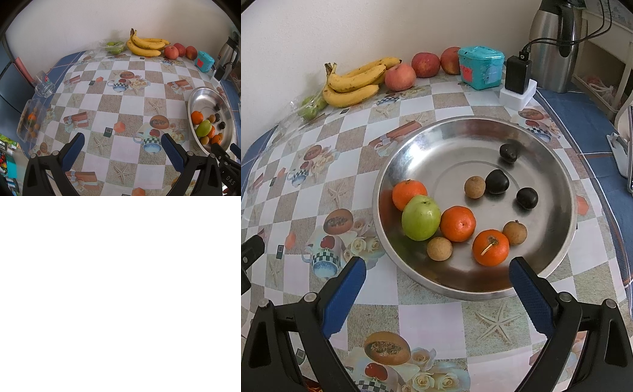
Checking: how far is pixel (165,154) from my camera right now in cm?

About 18.2cm from the camera.

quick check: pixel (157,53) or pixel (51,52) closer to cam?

Pixel (157,53) is the nearer one.

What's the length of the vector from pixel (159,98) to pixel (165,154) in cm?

Roughly 16.1cm in a straight line.

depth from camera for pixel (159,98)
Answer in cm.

The camera is 26.3cm from pixel (159,98).

